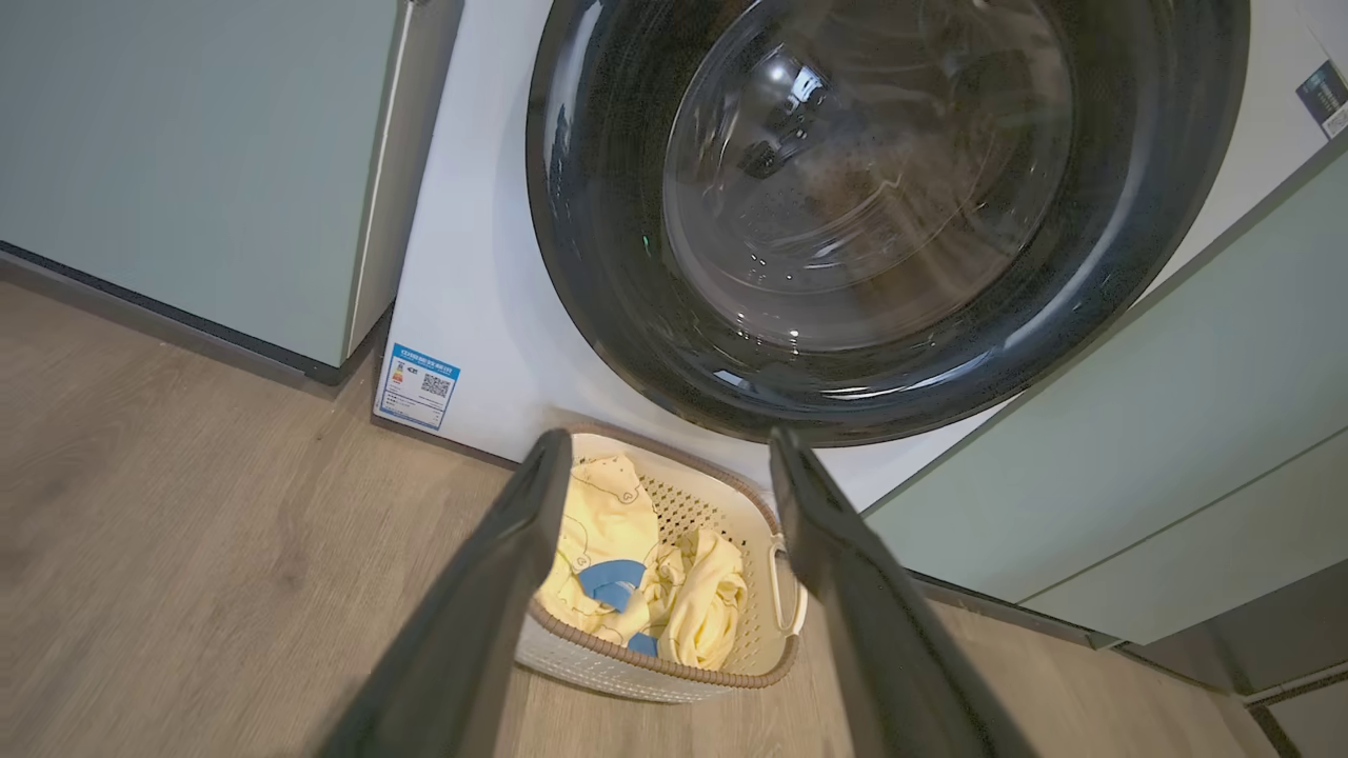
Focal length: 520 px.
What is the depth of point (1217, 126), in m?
0.32
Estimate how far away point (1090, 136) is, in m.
0.35
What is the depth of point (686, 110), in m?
0.37
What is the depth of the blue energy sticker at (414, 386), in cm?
54.4
